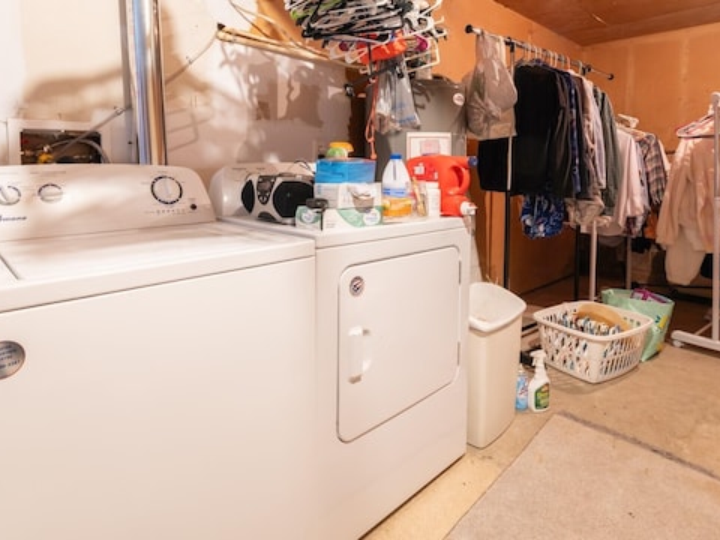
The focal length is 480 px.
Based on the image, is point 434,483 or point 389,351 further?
point 434,483

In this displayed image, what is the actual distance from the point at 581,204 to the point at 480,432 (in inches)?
58.1

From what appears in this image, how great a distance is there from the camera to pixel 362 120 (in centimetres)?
242

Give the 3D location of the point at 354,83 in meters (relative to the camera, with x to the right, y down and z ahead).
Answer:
(-0.02, -0.89, 2.30)

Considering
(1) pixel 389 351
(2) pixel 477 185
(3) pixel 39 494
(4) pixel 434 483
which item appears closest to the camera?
(3) pixel 39 494

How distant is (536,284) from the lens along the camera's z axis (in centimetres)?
418

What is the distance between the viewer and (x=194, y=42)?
1.75 metres

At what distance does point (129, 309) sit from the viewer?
33.0 inches

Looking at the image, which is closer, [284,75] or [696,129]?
[284,75]

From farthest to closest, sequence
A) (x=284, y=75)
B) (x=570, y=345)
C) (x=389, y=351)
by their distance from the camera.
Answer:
(x=570, y=345)
(x=284, y=75)
(x=389, y=351)

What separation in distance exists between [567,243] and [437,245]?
3.57 m

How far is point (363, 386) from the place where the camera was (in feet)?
4.25

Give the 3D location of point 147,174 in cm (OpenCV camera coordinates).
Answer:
(-61, -28, 141)

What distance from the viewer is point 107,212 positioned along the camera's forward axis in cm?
129

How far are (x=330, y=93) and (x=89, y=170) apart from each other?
4.08 feet

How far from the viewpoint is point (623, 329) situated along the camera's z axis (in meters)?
2.45

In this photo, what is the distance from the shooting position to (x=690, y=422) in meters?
1.97

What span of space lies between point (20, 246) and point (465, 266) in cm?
123

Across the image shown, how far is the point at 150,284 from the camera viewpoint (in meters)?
0.86

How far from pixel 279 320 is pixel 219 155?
1.04 m

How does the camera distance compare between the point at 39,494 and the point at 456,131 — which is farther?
the point at 456,131

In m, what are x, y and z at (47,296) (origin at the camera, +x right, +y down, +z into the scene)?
(-0.48, 0.04, 0.76)

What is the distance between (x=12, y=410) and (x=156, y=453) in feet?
0.83
